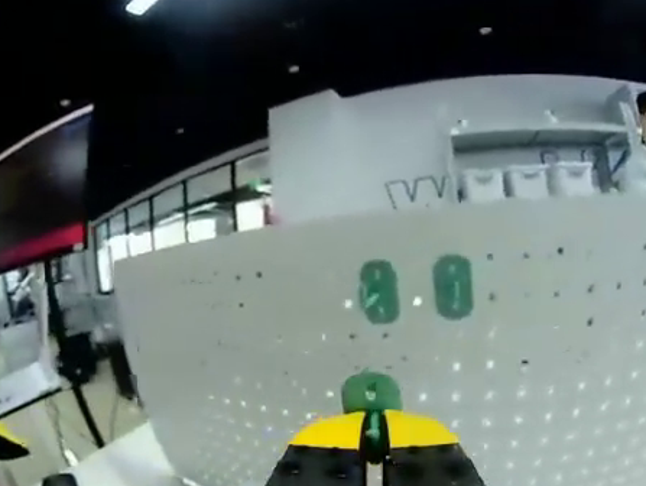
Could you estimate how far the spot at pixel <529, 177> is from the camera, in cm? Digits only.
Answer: 166.9
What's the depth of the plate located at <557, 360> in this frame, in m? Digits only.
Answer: 0.158
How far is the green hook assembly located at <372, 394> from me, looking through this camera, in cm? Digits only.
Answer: 11.4
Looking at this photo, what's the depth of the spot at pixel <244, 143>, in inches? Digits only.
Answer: 151.9
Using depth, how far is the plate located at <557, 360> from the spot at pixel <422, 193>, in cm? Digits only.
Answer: 257.8
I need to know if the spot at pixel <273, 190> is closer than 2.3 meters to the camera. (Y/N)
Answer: N
